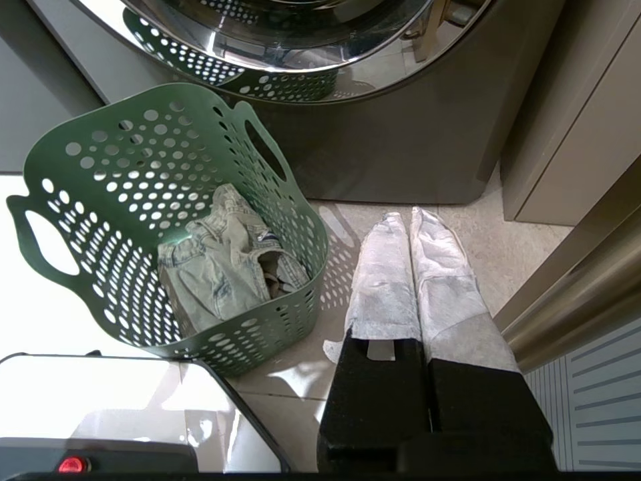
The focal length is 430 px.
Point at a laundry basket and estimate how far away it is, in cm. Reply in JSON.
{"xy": [127, 168], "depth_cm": 69.4}
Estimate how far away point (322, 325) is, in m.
0.78
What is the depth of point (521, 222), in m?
0.88
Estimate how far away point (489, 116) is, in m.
0.64
